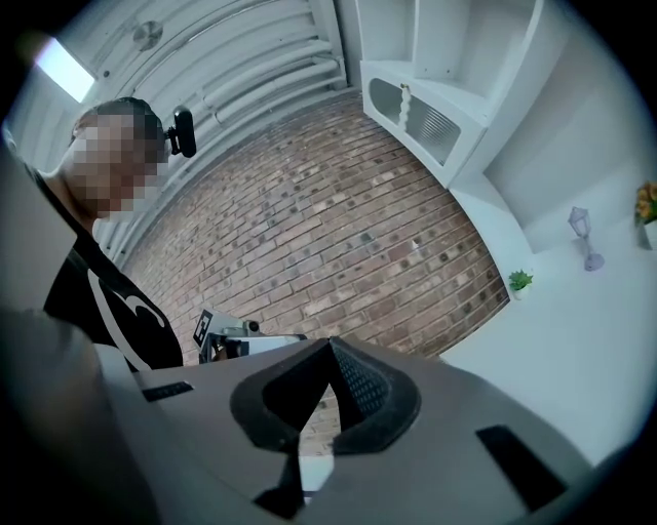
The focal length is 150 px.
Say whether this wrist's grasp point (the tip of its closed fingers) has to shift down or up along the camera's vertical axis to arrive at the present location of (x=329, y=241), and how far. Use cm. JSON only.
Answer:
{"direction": "up", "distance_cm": 13.8}

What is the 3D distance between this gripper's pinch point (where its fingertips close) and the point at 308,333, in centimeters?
56.8

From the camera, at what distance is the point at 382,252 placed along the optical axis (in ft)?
2.062

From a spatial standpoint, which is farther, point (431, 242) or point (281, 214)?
point (281, 214)

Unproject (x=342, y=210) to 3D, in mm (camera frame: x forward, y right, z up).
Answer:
(700, 57, 232)

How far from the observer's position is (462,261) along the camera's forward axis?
555mm

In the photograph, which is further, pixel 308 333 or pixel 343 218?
pixel 343 218

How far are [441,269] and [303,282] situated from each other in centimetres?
59.2

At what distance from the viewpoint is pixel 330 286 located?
636 mm

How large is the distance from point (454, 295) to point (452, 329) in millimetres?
140

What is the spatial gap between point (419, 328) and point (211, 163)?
184.5 cm

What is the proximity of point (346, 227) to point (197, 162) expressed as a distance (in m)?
1.480

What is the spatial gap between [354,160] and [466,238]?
0.683 metres

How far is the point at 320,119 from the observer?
2.940ft

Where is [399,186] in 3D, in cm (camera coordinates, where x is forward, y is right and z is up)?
(67.8, 34.0, 36.3)

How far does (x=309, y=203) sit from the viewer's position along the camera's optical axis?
29.11 inches

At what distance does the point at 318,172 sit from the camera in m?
0.775

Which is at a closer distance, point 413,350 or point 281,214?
point 413,350

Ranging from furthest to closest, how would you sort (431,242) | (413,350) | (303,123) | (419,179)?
(303,123)
(419,179)
(431,242)
(413,350)

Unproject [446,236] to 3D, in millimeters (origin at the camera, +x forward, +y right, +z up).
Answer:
(591, 513, 108)

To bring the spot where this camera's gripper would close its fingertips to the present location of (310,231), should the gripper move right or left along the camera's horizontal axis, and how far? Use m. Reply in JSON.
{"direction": "left", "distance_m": 0.082}

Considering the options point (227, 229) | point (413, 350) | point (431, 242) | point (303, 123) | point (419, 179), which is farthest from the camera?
point (303, 123)

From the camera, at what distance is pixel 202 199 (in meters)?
0.930

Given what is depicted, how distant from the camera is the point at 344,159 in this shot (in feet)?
2.519

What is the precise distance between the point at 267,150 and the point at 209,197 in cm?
53.2

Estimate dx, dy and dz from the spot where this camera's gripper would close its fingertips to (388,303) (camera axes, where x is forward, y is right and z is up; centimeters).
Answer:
(47.6, 23.8, -11.5)

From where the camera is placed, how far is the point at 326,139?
2.715 feet
